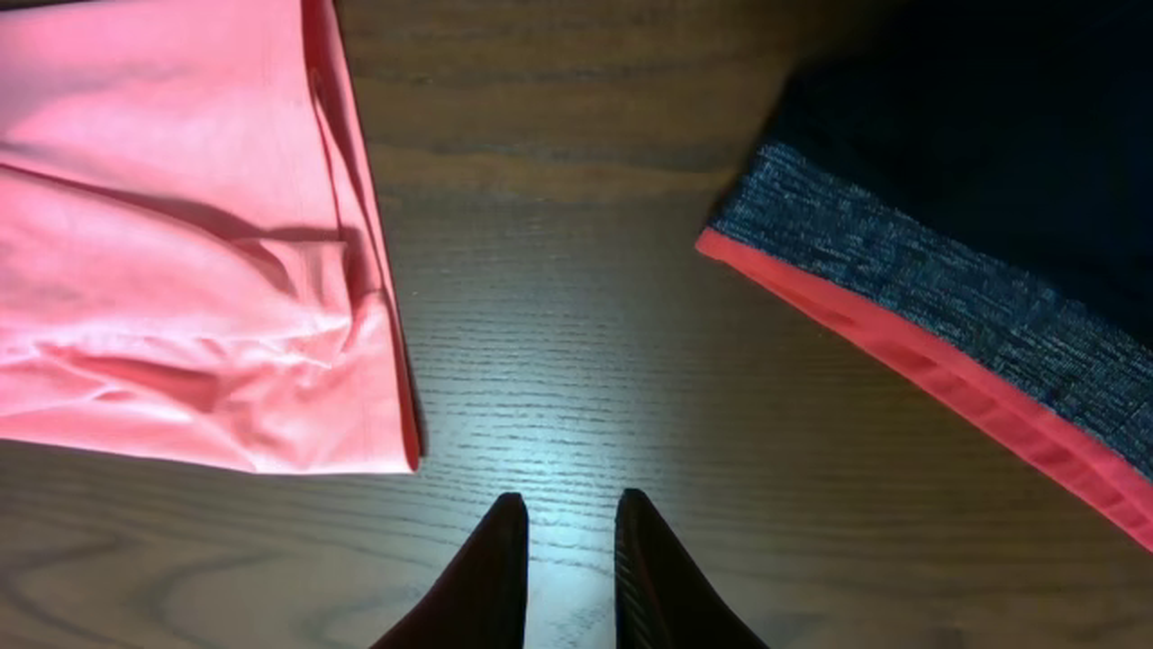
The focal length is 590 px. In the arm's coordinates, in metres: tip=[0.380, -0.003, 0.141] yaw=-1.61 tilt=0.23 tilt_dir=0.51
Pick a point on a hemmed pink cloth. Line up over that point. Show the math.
Hemmed pink cloth: at (1018, 422)
Spot straight below the gripper: (618, 323)
Offset right in the picture ≈ 0.152 m
Offset up in the picture ≈ -0.031 m
Picture right, in the arm's axes = (cos(yaw), sin(yaw)) = (cos(-1.61), sin(-1.61)) = (-0.039, -0.999)
Picture up, in the arm's axes = (-sin(yaw), cos(yaw)) = (0.999, -0.039)
Move = offset right * picture right + offset up * picture up = 0.152 * (-0.039, -0.999) + (-0.031) * (0.999, -0.039) = (-0.037, -0.151) m
New position = tip + move = (0.380, -0.003) + (-0.037, -0.151) = (0.343, -0.154) m
Length of the move = sqrt((-0.037)^2 + (-0.151)^2) = 0.155 m
Lined up before moving (within 0.02 m)? 0.155 >= 0.02, so no
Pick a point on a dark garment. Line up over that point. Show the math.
Dark garment: at (982, 119)
Spot straight below the gripper: (618, 323)
Offset right in the picture ≈ 0.111 m
Offset up in the picture ≈ 0.075 m
Picture right, in the arm's axes = (cos(yaw), sin(yaw)) = (cos(-1.61), sin(-1.61)) = (-0.039, -0.999)
Picture up, in the arm's axes = (-sin(yaw), cos(yaw)) = (0.999, -0.039)
Move = offset right * picture right + offset up * picture up = 0.111 * (-0.039, -0.999) + 0.075 * (0.999, -0.039) = (0.071, -0.114) m
New position = tip + move = (0.380, -0.003) + (0.071, -0.114) = (0.451, -0.117) m
Length of the move = sqrt(0.071^2 + (-0.114)^2) = 0.134 m
Lined up before moving (within 0.02 m)? 0.134 >= 0.02, so no
